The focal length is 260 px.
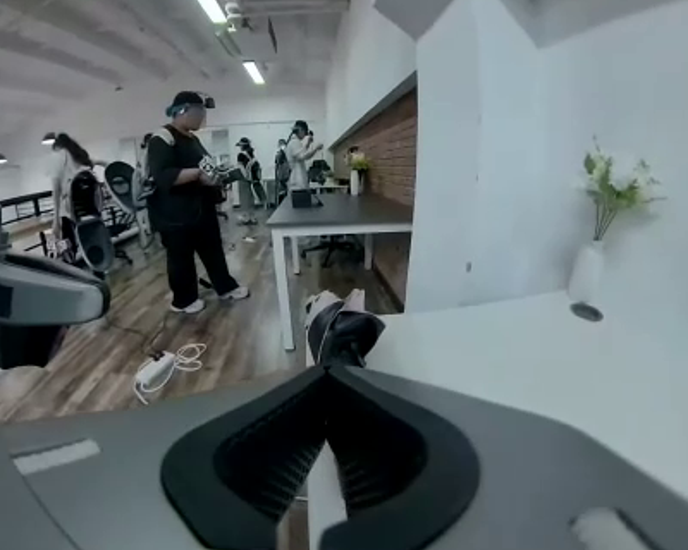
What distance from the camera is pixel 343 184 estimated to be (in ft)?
10.635

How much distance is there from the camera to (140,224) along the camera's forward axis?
2.946 m

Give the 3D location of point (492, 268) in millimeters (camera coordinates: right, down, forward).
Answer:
(395, -9, 645)

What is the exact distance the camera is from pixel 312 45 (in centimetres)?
320.5

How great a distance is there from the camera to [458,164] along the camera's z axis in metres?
0.626

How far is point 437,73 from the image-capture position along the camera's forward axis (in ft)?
2.078

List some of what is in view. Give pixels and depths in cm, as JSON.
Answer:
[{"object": "dark grey table", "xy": [341, 217], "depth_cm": 131.8}]

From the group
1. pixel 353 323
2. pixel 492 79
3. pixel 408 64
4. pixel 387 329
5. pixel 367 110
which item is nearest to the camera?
pixel 353 323

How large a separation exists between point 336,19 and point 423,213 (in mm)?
3612

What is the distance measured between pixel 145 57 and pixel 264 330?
5.510 meters

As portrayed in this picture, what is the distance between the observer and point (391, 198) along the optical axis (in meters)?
1.846

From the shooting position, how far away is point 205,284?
7.207 feet

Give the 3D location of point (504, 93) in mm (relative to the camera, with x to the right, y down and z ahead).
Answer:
(391, -414, 473)

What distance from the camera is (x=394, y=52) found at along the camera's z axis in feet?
3.481

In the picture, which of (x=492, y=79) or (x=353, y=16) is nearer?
(x=492, y=79)

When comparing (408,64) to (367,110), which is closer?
(408,64)

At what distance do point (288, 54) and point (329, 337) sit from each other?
16.536 feet

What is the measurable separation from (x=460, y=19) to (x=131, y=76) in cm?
605.4
